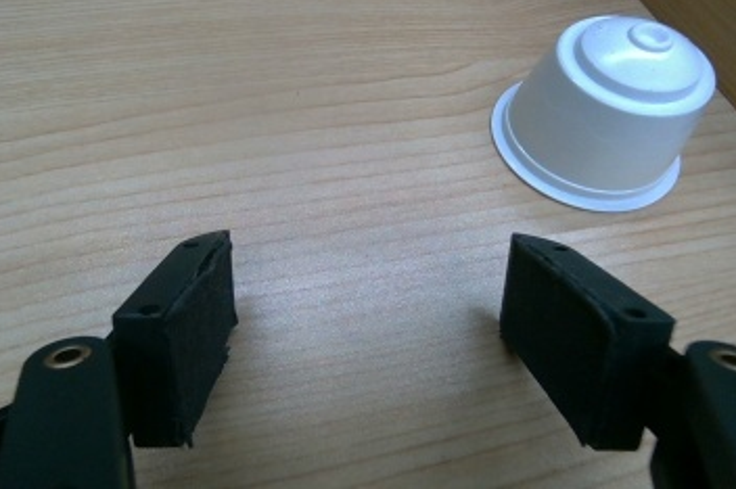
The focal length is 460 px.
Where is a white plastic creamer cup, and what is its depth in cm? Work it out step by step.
Pixel: (594, 122)
Edges: (528, 78), (684, 143)
Size in the image = √((684 − 528)² + (143 − 78)²) = 169 px
Physical size ≈ 4.2 cm
Distance from the camera = focal length × physical size / size in the image = 460 × 4.2 / 169 = 11.4 cm
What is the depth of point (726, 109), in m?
0.14
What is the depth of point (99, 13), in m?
0.17
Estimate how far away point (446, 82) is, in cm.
15.0
